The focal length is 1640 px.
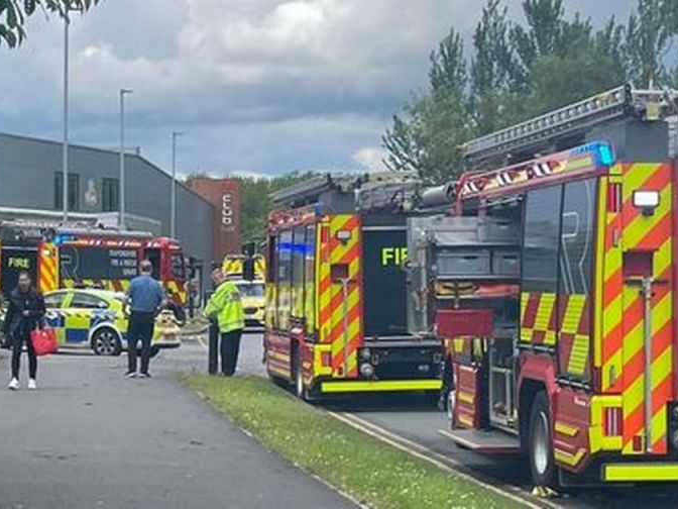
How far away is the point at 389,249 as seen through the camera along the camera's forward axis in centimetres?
2060

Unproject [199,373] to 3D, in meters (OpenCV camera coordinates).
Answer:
(-2.25, 1.91, 26.43)

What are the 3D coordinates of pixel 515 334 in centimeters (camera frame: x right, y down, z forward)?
(145, 66, 1349)

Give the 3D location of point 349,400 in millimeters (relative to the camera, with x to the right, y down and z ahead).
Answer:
(146, 2005, 22523)

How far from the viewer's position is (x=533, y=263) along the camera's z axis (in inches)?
512

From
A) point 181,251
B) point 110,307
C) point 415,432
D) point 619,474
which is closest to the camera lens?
point 619,474

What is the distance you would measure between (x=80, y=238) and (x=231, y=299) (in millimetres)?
15439

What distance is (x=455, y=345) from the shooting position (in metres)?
15.6

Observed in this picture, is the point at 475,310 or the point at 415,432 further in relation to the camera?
the point at 415,432

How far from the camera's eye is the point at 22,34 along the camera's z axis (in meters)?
8.91

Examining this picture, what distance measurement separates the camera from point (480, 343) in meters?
14.5

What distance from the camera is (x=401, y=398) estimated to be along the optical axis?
2275 cm

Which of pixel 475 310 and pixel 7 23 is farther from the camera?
pixel 475 310

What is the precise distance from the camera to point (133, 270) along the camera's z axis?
1609 inches

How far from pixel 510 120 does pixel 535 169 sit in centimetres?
6360

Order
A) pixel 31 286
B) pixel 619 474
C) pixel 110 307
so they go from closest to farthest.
pixel 619 474, pixel 31 286, pixel 110 307

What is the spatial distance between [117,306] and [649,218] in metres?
23.1

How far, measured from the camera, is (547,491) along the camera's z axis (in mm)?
12572

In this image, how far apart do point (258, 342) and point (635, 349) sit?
3266 cm

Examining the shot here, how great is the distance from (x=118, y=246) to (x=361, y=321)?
20.9 metres

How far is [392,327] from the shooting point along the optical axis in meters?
20.6

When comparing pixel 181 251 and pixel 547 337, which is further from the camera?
pixel 181 251

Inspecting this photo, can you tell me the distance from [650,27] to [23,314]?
5305 centimetres
